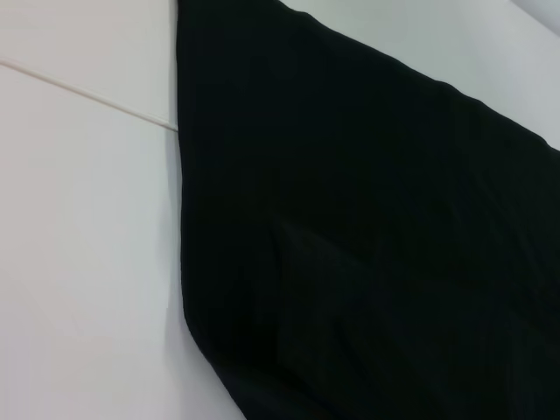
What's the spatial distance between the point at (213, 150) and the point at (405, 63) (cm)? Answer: roughly 29.0 cm
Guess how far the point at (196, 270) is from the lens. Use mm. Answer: 247 mm or so.
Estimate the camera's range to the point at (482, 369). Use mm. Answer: I'd say 319 mm.
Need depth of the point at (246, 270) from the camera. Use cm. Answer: That's 26.2 cm.
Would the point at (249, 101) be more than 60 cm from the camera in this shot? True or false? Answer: false
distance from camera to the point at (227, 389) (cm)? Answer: About 22.3 cm.
